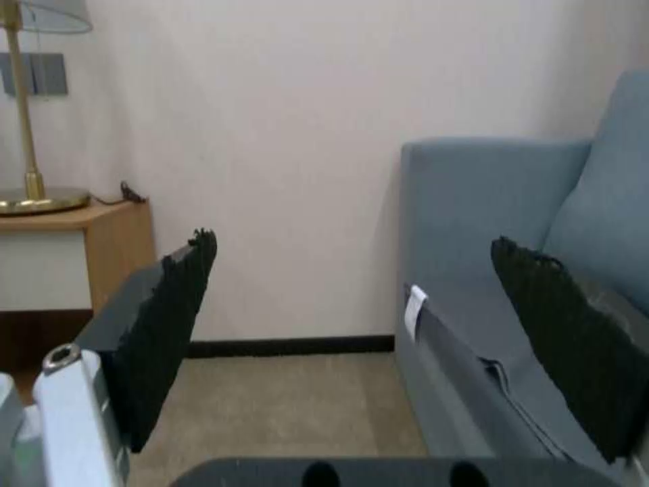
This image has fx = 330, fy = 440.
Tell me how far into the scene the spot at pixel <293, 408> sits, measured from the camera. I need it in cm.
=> 96.5 cm
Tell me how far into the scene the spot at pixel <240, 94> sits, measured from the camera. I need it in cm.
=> 105.5 cm
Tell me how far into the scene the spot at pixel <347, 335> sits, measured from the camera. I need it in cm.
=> 120.5 cm
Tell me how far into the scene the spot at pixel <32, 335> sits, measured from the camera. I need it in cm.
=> 104.4 cm
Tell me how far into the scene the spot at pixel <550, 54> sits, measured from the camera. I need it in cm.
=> 107.7 cm
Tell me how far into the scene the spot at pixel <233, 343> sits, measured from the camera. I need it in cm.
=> 117.6 cm
